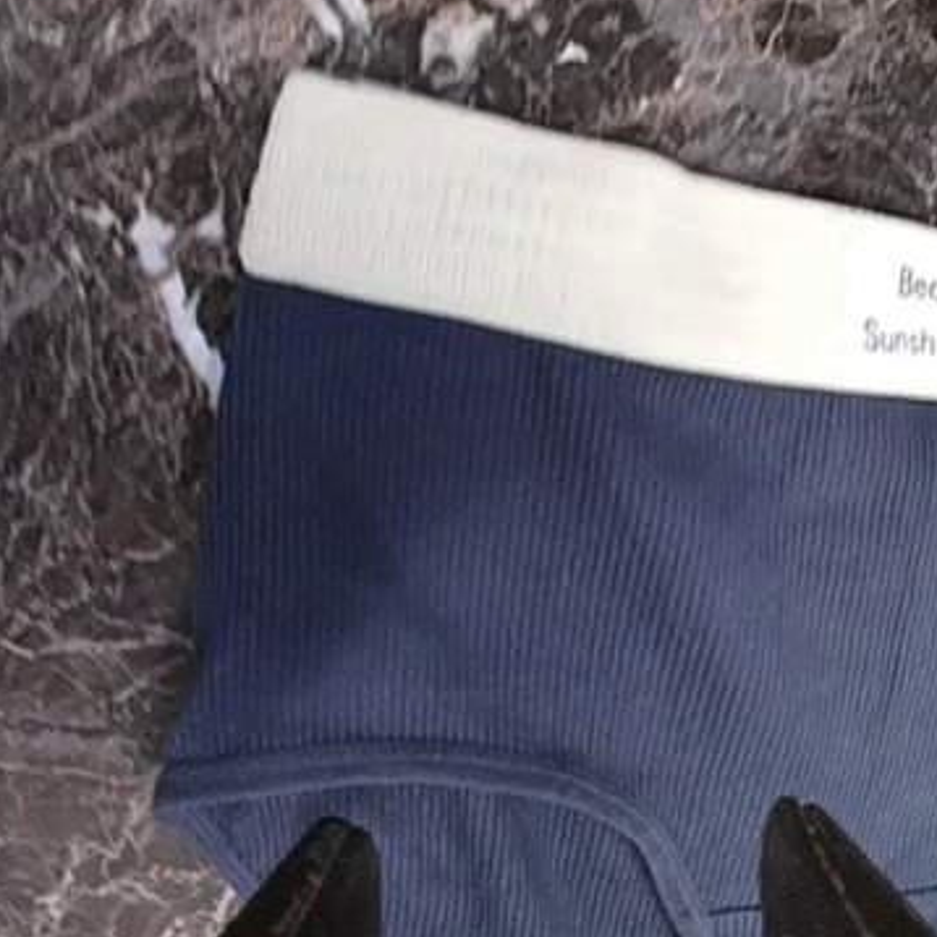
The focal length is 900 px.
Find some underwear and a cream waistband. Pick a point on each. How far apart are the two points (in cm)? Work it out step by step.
Underwear: at (658, 501), depth ≈ 16.2 cm
Cream waistband: at (396, 200), depth ≈ 14.6 cm
Offset in the image plane ≈ 6.9 cm
Depth offset = 16.2 - 14.6 = 1.6 cm
Distance = sqrt(offset in the image plane^2 + depth offset^2) = sqrt(6.9^2 + 1.6^2) = 7.1 cm
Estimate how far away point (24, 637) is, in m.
0.149
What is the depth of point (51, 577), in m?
0.150
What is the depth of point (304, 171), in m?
0.143
